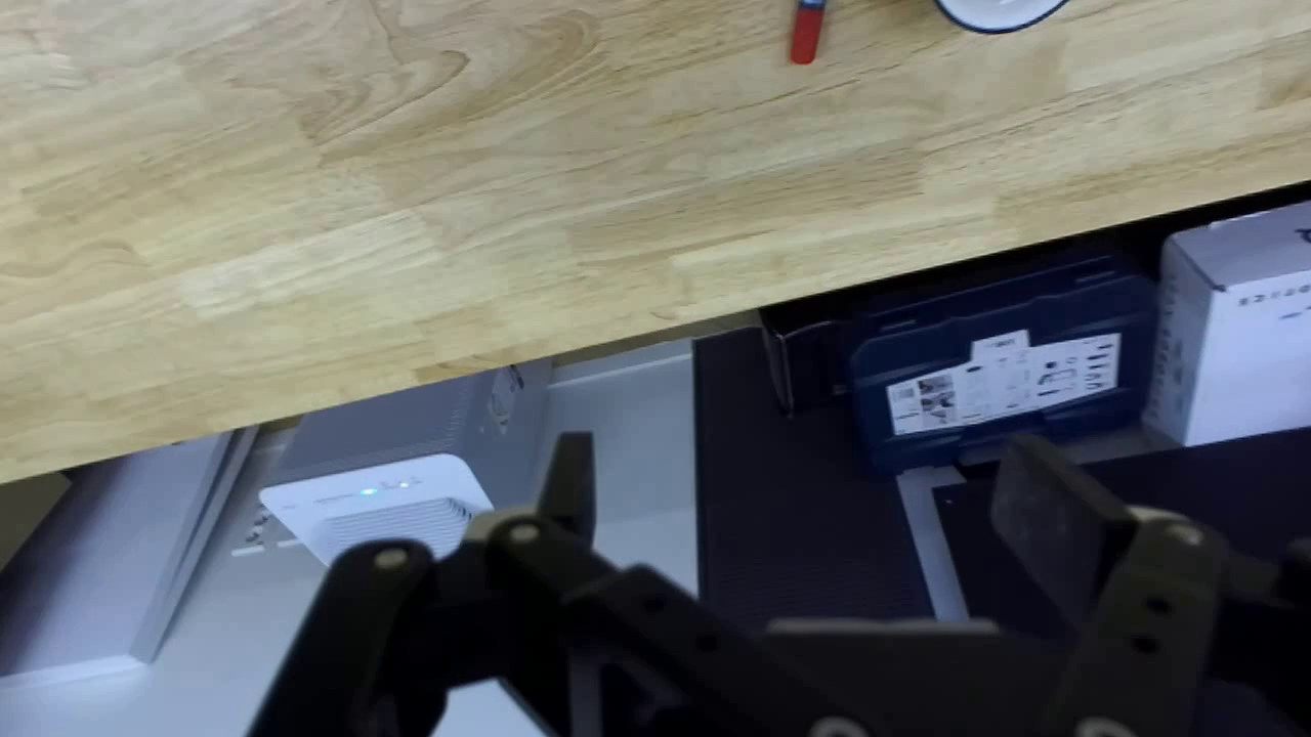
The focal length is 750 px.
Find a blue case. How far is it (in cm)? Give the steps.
Position in the image: (1076, 298)
Opposite edges: (851, 394), (1154, 325)
Size in pixels = √((1154 − 851)² + (394 − 325)²) = 311 px
True size ≈ 38.1 cm
Depth = focal length × true size / size in pixels = 750 × 38.1 / 311 = 91.9 cm
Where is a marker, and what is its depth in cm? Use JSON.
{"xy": [803, 47], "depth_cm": 50.9}
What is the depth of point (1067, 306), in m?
0.923
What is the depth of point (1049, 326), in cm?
94.3
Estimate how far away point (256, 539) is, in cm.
150.1
